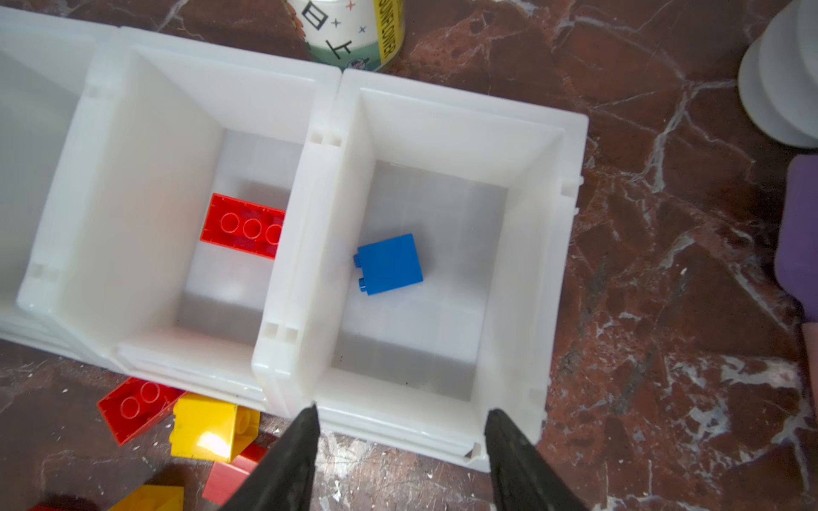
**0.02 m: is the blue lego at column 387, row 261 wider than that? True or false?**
True.

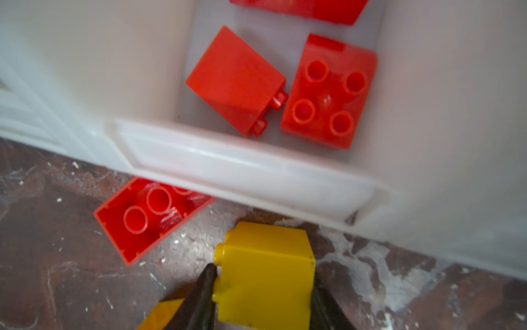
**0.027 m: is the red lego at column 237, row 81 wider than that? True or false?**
True.

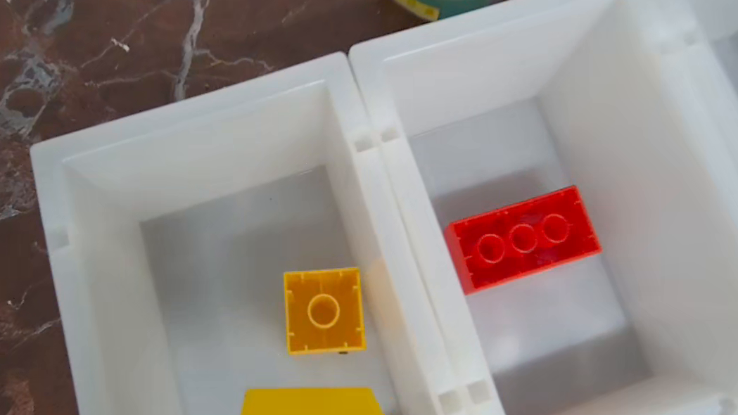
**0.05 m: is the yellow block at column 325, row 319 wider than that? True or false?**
False.

